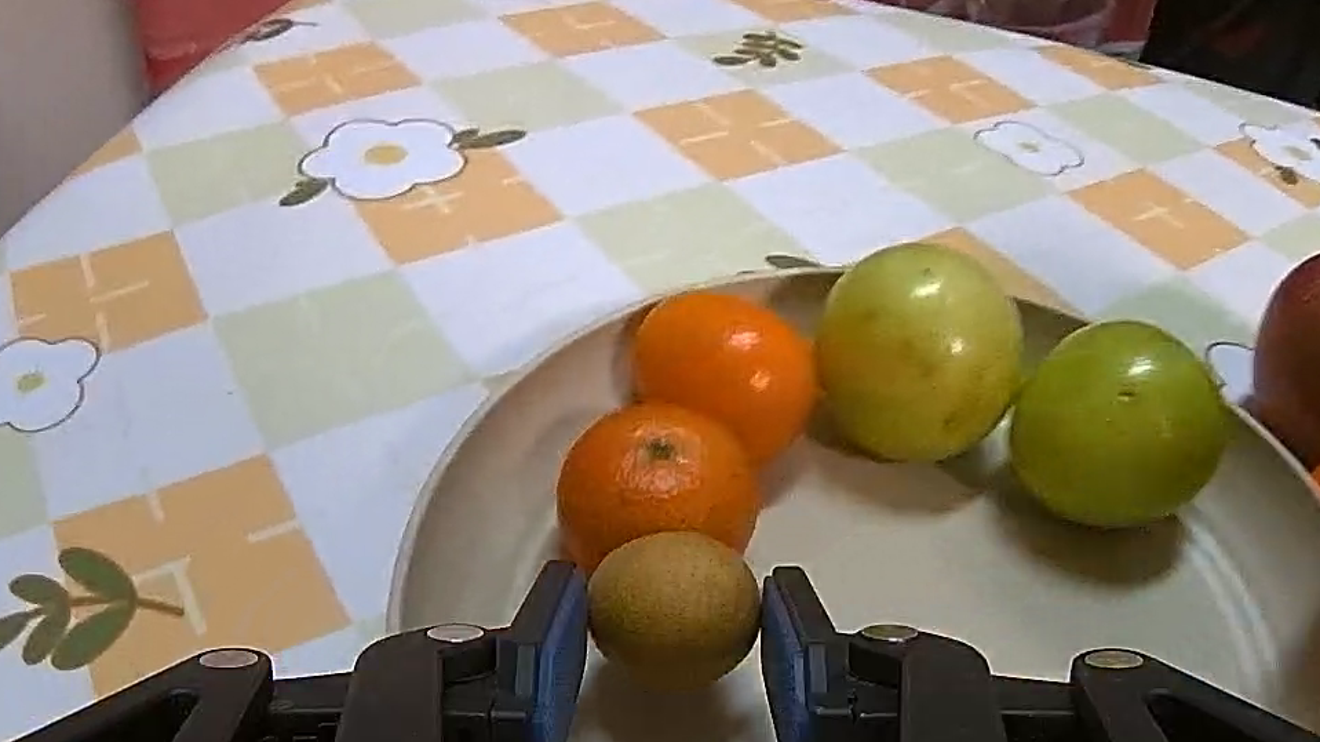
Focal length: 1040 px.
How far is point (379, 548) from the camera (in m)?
0.208
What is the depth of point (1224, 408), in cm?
20.3
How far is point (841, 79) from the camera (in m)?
0.407
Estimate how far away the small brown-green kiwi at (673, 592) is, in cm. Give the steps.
Actual size ≈ 2.4 cm
Opposite edges: (673, 531), (673, 688)
Size in the image = 688 - 531 = 157 px
Distance = focal length × actual size / size in the image = 1040 × 2.4 / 157 = 15.9 cm
